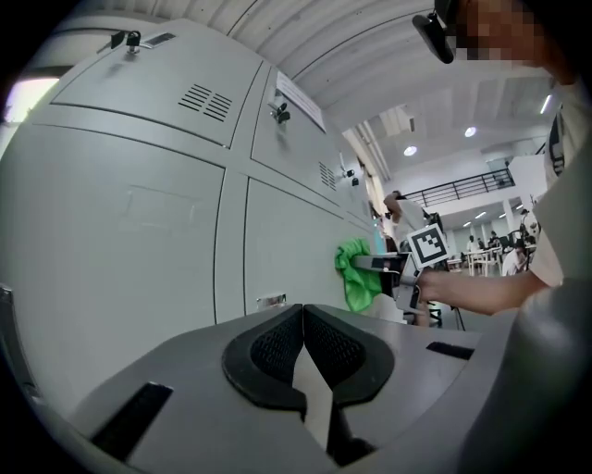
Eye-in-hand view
Point to any cloth. If it isn't there, say "absent".

(353,273)

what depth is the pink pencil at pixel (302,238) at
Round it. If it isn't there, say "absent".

absent

Camera-to-point (212,130) range? Round it.

approximately 13 cm

